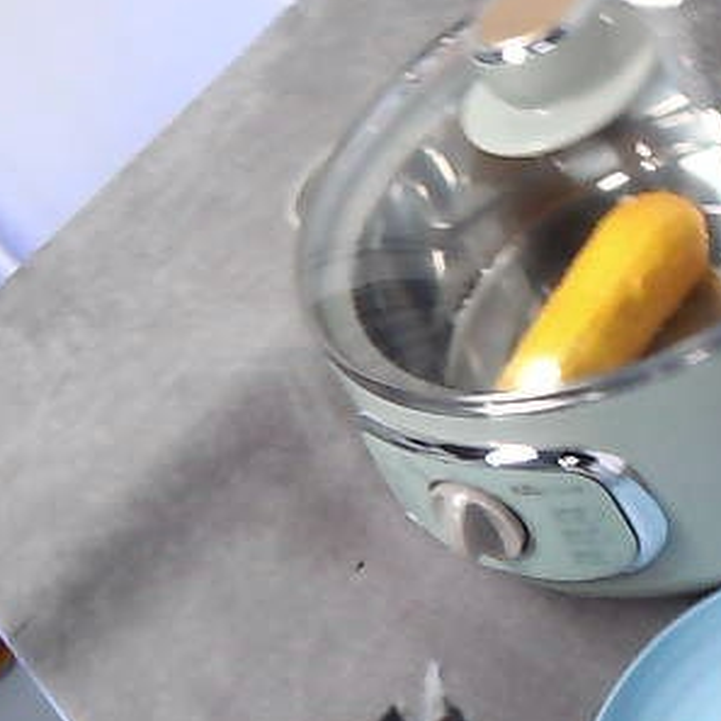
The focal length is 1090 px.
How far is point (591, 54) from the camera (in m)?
0.356
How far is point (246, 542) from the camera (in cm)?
56.3
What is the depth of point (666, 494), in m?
0.360
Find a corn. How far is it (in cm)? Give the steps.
Position in the image: (639, 265)
Edges: (563, 275), (654, 336)
Apparent size = √((654 - 563)² + (336 - 275)²) = 110 px
Physical size ≈ 4.4 cm
Distance = focal length · physical size / apparent size = 1090 · 4.4 / 110 = 43.6 cm
